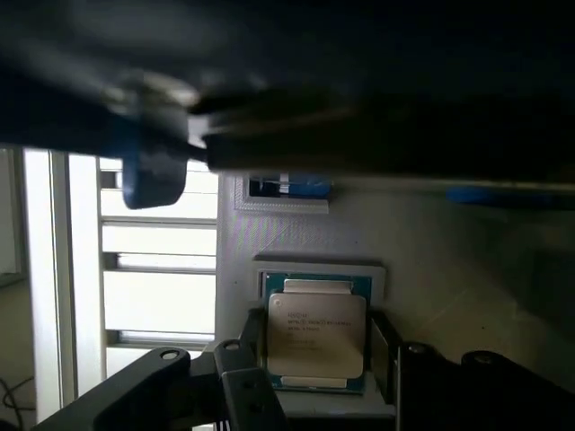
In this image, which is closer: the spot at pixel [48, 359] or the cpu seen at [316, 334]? cpu seen at [316, 334]
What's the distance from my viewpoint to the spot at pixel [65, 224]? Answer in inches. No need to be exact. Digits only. 7
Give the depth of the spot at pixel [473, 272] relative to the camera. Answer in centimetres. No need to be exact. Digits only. 16
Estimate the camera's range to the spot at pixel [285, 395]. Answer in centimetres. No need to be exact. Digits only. 16
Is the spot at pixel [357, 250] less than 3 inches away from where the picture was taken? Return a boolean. False
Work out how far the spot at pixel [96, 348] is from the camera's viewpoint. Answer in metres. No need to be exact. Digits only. 0.18
